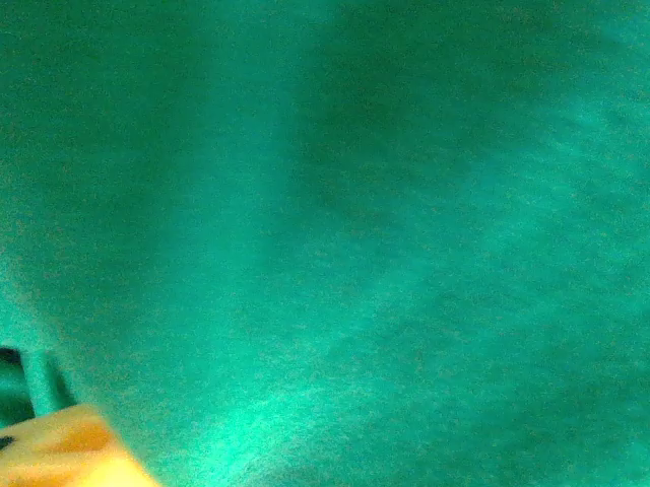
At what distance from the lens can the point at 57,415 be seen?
0.070 m

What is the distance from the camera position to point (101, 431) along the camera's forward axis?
70 millimetres

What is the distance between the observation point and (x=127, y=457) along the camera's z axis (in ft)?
0.196
